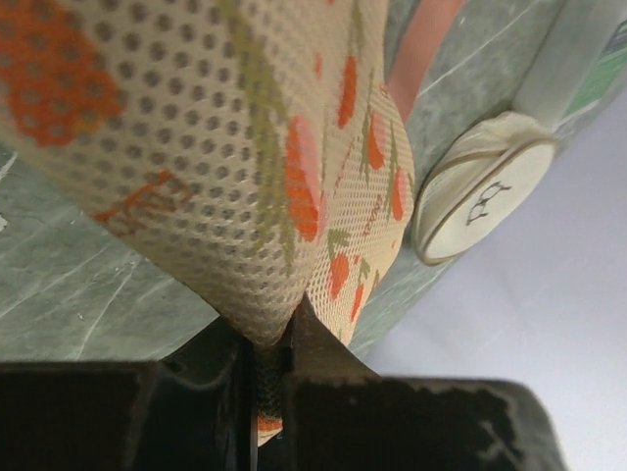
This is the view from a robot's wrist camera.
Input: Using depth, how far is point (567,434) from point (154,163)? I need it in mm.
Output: About 703 millimeters.
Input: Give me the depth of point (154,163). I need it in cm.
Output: The camera is 6.2 centimeters from point (154,163).
